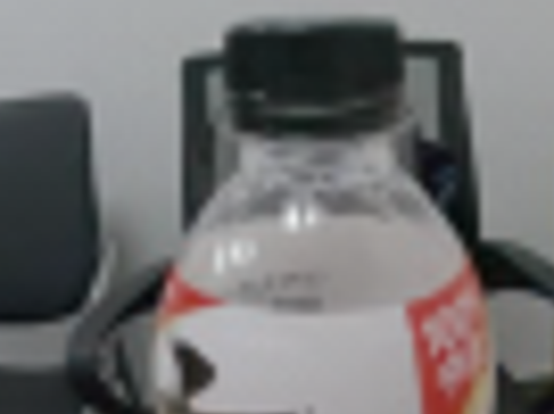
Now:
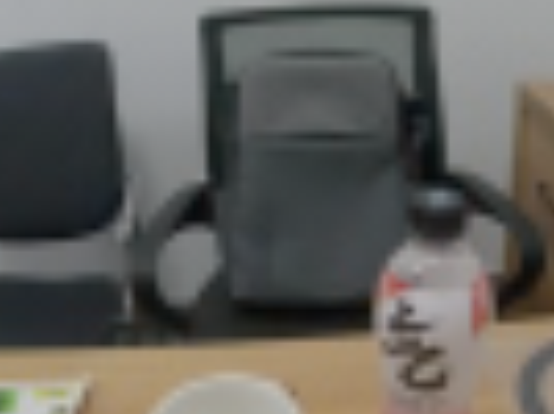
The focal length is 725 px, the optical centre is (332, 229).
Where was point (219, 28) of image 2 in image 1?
[201, 72]
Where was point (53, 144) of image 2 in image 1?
[19, 211]
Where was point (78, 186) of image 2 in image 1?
[46, 259]
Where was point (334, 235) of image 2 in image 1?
hidden
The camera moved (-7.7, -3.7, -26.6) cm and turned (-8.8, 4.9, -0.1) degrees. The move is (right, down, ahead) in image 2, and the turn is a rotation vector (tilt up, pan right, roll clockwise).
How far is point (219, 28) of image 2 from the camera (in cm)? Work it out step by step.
Same point in image 1: (201, 72)
Lens distortion: too large to triangulate
Depth by eye ≈ 125.8 cm
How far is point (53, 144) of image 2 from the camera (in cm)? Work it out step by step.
Same point in image 1: (19, 211)
Lens distortion: too large to triangulate
Depth by eye ≈ 135.2 cm
